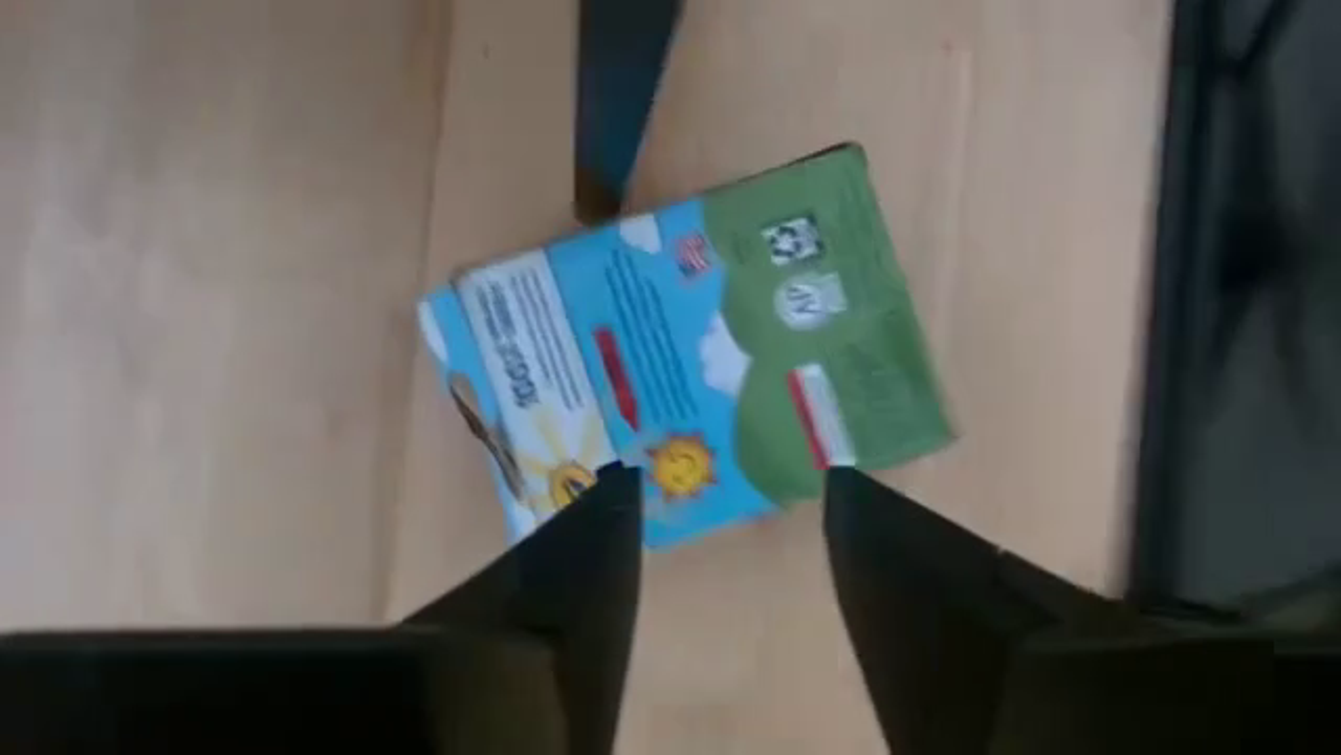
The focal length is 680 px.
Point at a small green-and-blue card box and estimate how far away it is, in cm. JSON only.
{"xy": [692, 378], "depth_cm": 15.0}
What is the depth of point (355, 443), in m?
0.17
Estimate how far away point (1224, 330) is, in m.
0.20
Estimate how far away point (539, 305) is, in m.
0.15
